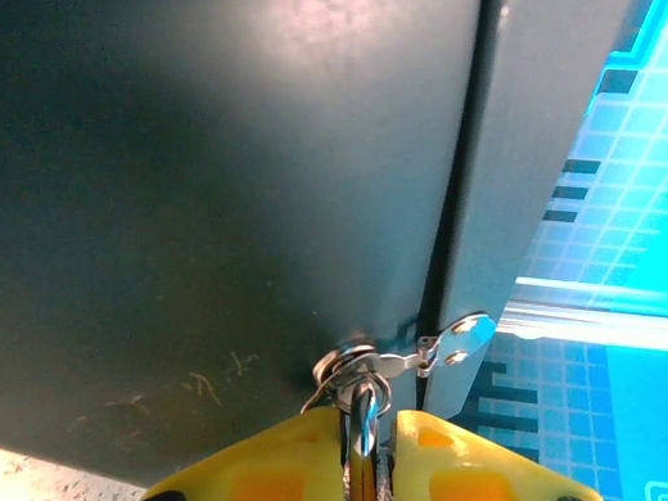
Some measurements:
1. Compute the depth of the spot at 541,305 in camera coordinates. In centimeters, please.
I'd say 77 cm.
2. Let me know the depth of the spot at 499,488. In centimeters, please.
Depth: 7 cm.
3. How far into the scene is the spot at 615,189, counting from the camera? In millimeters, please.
About 558 mm from the camera.
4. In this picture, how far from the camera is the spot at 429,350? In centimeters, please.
10 cm, roughly.
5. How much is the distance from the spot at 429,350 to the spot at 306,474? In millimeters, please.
They're about 40 mm apart.
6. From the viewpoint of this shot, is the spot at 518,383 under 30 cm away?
no
